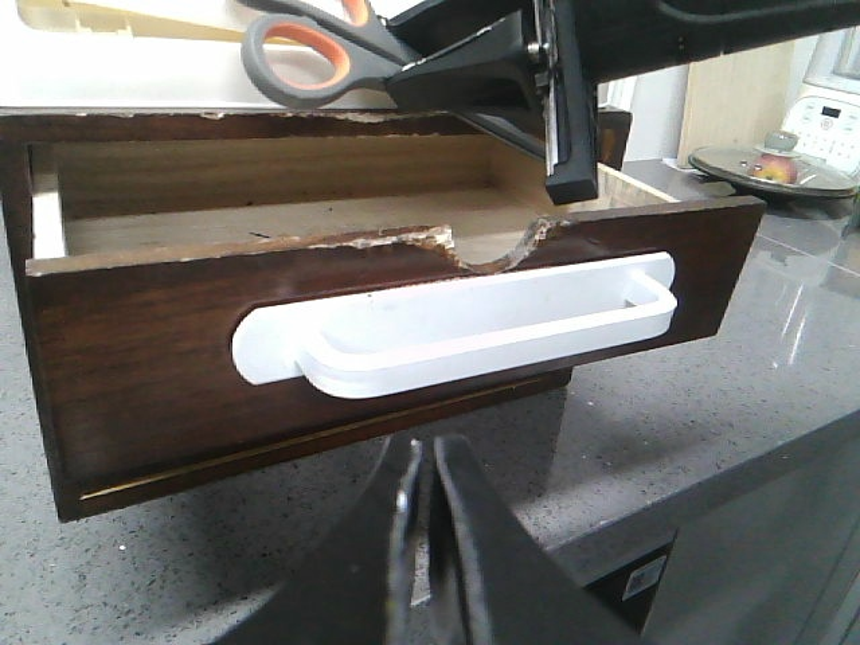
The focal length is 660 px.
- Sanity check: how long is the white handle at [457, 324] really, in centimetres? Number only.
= 18.1
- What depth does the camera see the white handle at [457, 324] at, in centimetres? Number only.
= 25.6
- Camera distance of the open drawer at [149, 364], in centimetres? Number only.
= 21.9
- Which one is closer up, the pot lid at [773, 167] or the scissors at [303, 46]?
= scissors
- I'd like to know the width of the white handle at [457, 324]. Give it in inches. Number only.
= 1.5
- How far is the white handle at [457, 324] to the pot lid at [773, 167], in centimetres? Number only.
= 105.7
